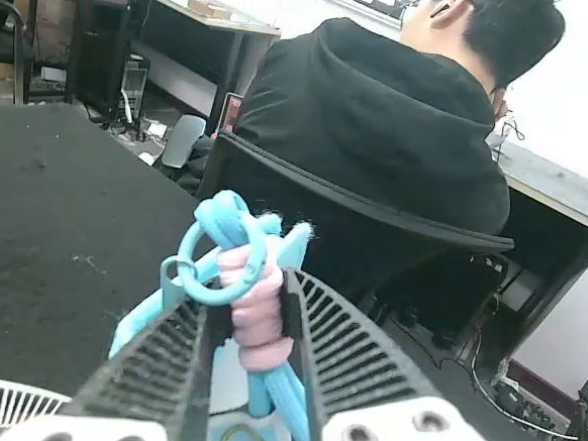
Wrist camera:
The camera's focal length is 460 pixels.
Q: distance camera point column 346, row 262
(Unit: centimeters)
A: Approx. 65 cm
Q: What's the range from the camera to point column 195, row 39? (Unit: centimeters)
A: Approx. 239 cm
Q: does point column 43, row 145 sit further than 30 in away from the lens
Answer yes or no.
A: No
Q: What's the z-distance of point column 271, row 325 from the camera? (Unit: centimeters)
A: Approx. 13 cm
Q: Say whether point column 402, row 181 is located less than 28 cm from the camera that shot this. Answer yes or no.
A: No
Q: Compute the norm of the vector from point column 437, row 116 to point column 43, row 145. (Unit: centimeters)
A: Approx. 49 cm
